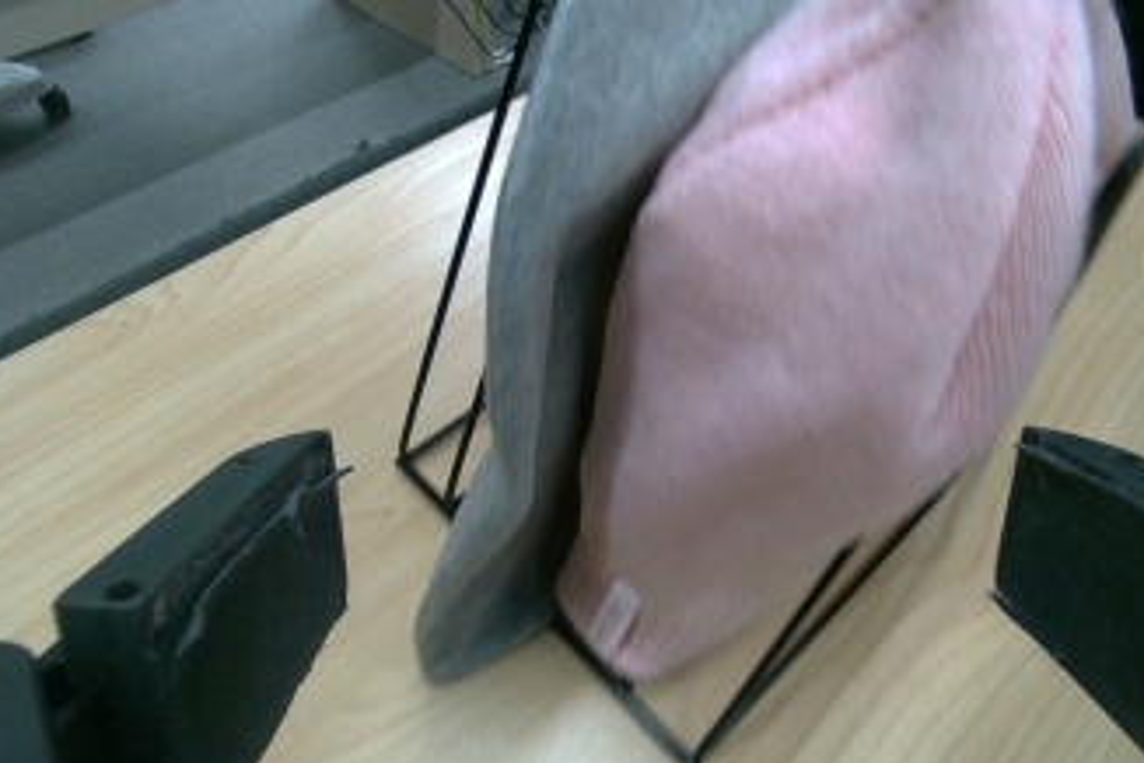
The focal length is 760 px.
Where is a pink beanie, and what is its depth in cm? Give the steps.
Location: (851, 260)
Edges: (633, 237), (1015, 403)
Apparent span = sqrt((1015 - 633)**2 + (403 - 237)**2) = 417 px
Actual span ~ 8.0 cm
Depth = focal length * actual span / apparent span = 760 * 8.0 / 417 = 14.6 cm
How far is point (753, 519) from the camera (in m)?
0.173
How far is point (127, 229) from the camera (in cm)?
130.1
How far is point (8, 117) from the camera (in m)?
1.497
